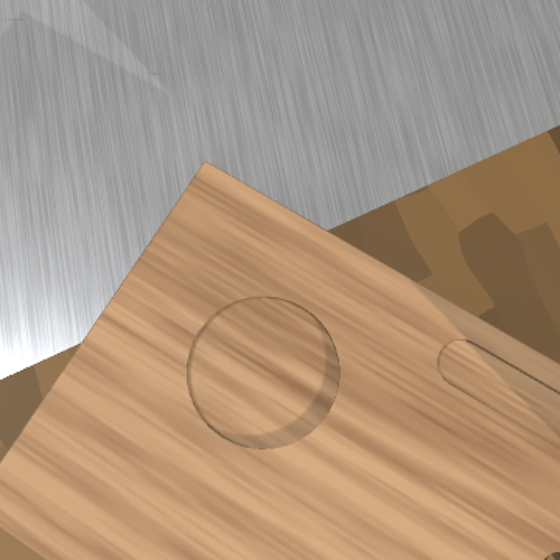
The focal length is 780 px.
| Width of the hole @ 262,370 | 0.049 m |
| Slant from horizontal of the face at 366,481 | 0 deg |
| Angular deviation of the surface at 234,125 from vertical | 90 deg |
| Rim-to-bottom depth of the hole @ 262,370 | 0.003 m |
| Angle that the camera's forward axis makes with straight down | 14 deg |
